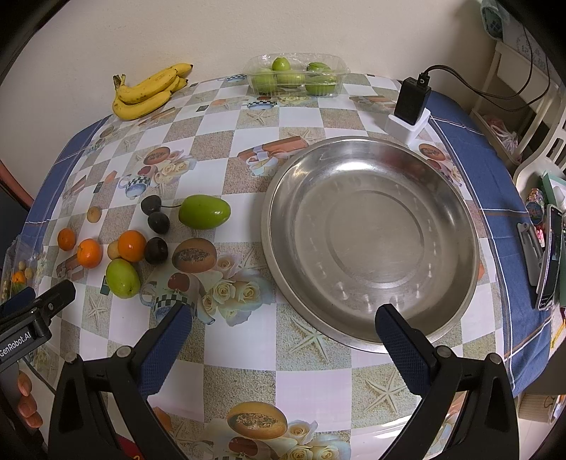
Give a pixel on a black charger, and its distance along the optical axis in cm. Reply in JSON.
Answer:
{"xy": [412, 101], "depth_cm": 21.6}

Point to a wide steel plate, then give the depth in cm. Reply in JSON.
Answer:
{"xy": [368, 241], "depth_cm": 21.1}

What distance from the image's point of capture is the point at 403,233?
213 mm

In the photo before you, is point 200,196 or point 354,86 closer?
point 200,196

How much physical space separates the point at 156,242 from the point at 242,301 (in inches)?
4.39

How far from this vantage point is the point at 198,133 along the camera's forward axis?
0.300 meters

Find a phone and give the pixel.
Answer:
(550,258)

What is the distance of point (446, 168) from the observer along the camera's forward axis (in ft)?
0.823

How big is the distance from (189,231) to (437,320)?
27.1 centimetres

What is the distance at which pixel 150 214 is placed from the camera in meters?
0.217

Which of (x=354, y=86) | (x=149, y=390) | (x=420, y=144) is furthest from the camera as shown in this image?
(x=354, y=86)

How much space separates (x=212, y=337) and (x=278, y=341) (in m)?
0.061

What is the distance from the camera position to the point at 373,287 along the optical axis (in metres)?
0.192

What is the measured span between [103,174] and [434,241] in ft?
1.758

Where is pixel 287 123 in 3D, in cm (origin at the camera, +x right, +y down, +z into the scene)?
(0.8, -18.2, 29.4)

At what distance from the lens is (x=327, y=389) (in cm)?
15.5

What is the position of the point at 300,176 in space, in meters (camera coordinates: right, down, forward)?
(0.020, -0.073, 0.227)

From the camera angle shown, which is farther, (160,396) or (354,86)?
(354,86)

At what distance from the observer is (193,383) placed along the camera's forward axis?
0.160 metres

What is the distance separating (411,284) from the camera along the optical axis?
18.9 cm
